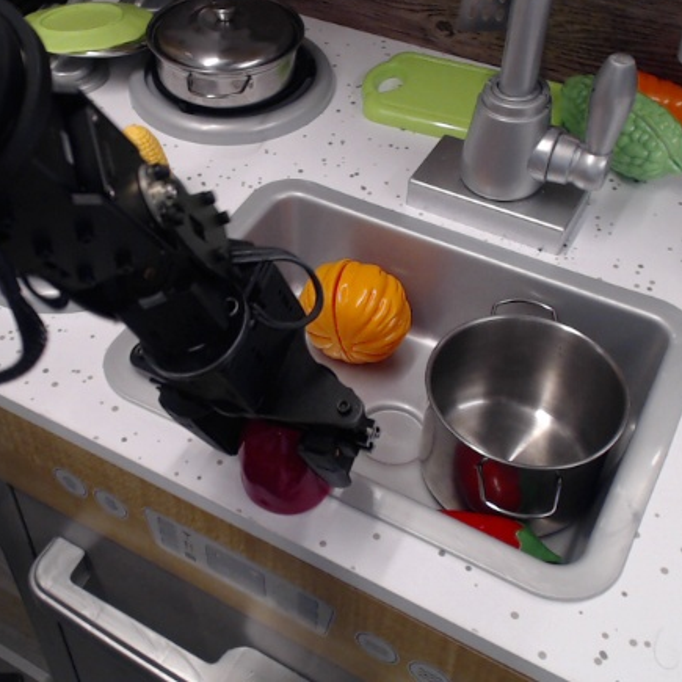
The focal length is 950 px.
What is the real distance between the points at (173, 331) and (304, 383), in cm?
6.2
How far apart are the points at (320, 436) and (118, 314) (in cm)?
9.6
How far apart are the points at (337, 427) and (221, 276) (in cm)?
8.6
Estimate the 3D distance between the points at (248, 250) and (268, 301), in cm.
2.1
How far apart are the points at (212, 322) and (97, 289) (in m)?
0.038
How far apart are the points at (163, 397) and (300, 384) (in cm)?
6.6
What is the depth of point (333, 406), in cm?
34.1
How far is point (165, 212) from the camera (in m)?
0.265
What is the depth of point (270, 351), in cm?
35.0
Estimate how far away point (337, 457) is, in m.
0.360
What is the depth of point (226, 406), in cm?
35.6
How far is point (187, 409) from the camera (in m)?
0.383
